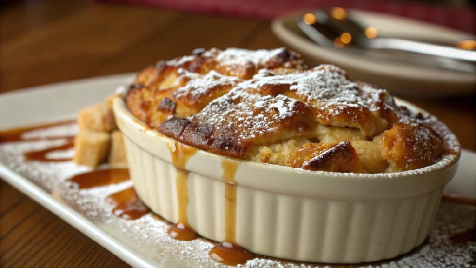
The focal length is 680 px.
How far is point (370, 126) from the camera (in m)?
0.276
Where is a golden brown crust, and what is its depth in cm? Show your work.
Location: (283, 112)
Edges: (133, 83), (457, 146)
Size in pixels = √((457 - 133)² + (146 - 83)²) = 330 px
Actual size ≈ 13.6 cm
Depth = focal length × actual size / size in pixels = 680 × 13.6 / 330 = 28.0 cm
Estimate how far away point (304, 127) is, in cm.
27.1
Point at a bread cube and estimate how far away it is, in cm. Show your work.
Location: (97, 118)
Edges: (77, 116), (115, 120)
Size in pixels = √((115 - 77)² + (120 - 116)²) = 38 px
Actual size ≈ 2.0 cm
Depth = focal length × actual size / size in pixels = 680 × 2.0 / 38 = 35.8 cm
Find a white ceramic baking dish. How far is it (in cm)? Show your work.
Location: (289, 201)
Edges: (130, 170), (430, 224)
Size in pixels = √((430 - 130)² + (224 - 170)²) = 305 px
Actual size ≈ 12.3 cm
Depth = focal length × actual size / size in pixels = 680 × 12.3 / 305 = 27.4 cm
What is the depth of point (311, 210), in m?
0.268
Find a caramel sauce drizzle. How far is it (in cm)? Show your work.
Location: (230, 215)
Edges: (228, 160), (230, 264)
Size in pixels = √((230 - 228)² + (264 - 160)²) = 104 px
Actual size ≈ 4.3 cm
Depth = focal length × actual size / size in pixels = 680 × 4.3 / 104 = 28.1 cm
